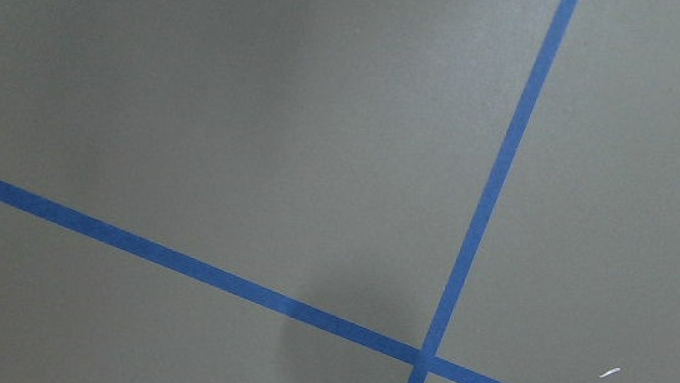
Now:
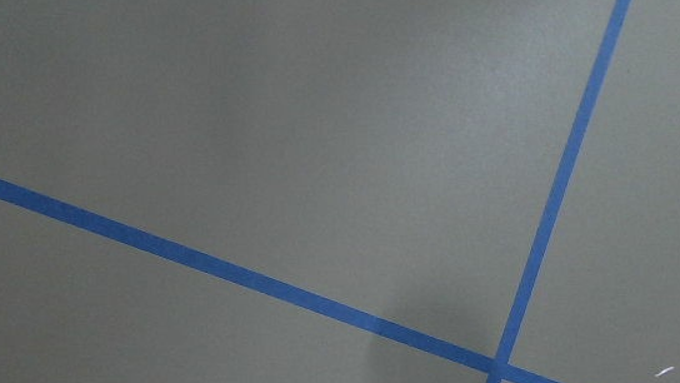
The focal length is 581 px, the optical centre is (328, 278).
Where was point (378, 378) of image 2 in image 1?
[291, 364]
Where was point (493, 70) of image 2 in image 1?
[432, 37]
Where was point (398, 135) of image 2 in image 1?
[323, 104]
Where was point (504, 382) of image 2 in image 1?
[430, 375]
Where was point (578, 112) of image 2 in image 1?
[526, 87]
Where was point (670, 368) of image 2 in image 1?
[616, 370]
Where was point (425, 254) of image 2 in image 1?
[348, 234]
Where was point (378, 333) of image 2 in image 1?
[292, 316]
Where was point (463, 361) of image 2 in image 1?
[386, 350]
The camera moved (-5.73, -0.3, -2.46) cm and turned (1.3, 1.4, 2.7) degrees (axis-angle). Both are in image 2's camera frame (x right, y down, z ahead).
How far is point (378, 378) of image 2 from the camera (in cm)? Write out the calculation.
In image 1: (291, 364)
Lens distortion: small
Corrected for the turn = (291, 364) rotated by (-1.3, -1.4, -2.7) degrees = (281, 380)
Parallax in x = 281 - 378 = -97 px
Pixels from centre = 281 - 328 = -47 px
Depth = (focal length · move right - pixels from centre · move ahead) / parallax = (581 · (-5.73) - (-47) · (-2.46)) / (-97) = (-3329.13 - 115.62) / (-97) = -3444.75 / (-97) = 35.5 cm
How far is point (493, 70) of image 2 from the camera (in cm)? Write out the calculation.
In image 1: (432, 37)
Lens distortion: small
Corrected for the turn = (432, 37) rotated by (-1.3, -1.4, -2.7) degrees = (406, 49)
Parallax in x = 406 - 493 = -87 px
Pixels from centre = 406 - 328 = 78 px
Depth = (focal length · move right - pixels from centre · move ahead) / parallax = (581 · (-5.73) - 78 · (-2.46)) / (-87) = (-3329.13 - (-191.88)) / (-87) = -3137.25 / (-87) = 36.1 cm
